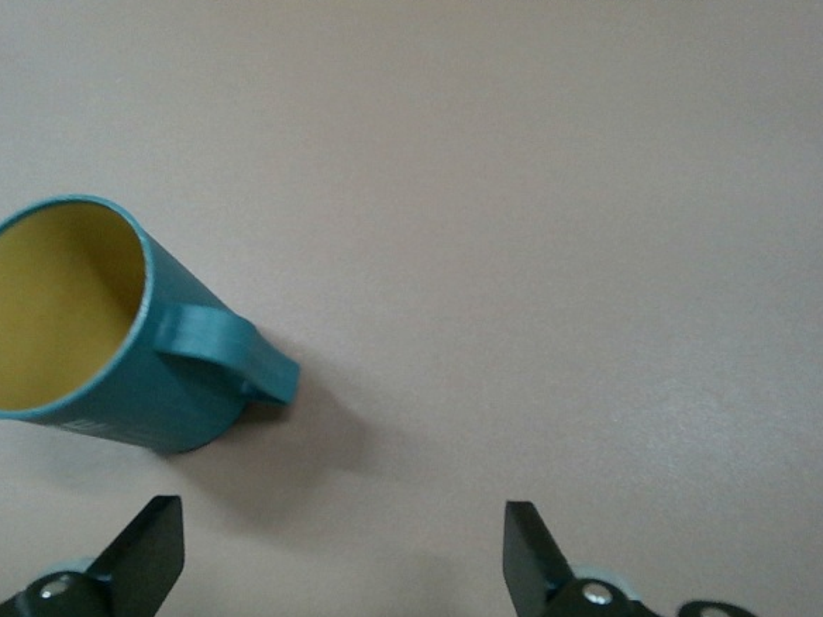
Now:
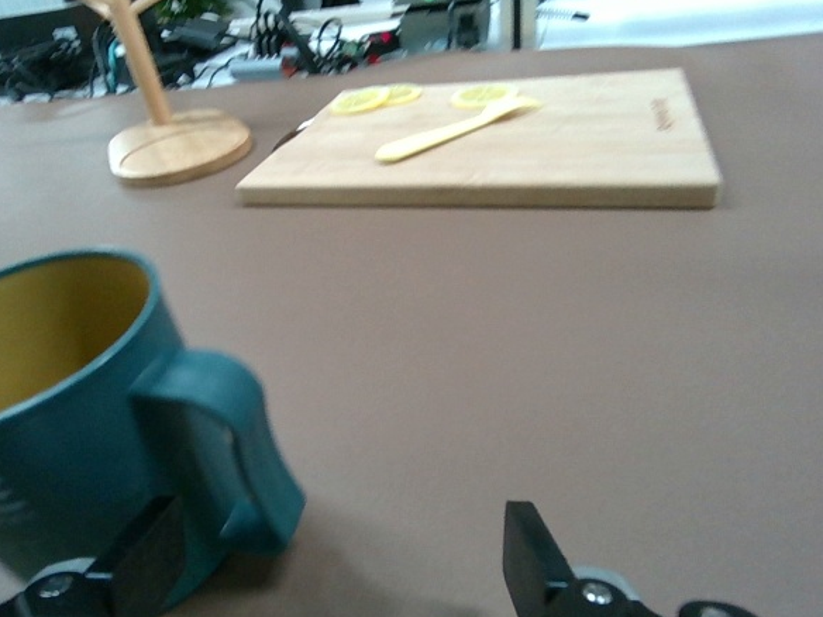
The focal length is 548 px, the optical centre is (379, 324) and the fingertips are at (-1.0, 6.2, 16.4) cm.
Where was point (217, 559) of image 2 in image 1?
[242, 407]
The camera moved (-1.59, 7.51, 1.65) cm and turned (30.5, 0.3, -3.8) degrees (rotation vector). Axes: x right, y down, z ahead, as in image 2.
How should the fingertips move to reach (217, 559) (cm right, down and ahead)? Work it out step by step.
In image 1: (242, 407)
Lens distortion: small
With the camera's turn undone = (242, 407) rotated by (-30.5, -0.3, 3.8) degrees = (184, 756)
Parallax in y = 756 - 559 = 197 px
Pixels from centre = 756 - 324 = 432 px
Depth = (focal length × move down - pixels from centre × move ahead) / parallax = (548 × 7.51 - 432 × 1.65) / 197 = (4115.48 - 712.8) / 197 = 3402.68 / 197 = 17.3 cm
Right of the camera = (x - centre x) × depth / focal length = (217 - 379) × 17.3 / 548 = -5.1 cm
Down from the camera = (y - centre y) × depth / focal length = (559 - 324) × 17.3 / 548 = 7.4 cm
Offset = (right, down, depth) - fingertips = (-5.1, 7.4, 17.3) - (-1.0, 6.2, 16.4) = (-4.1, 1.2, 0.9) cm
Between the fingers? maybe
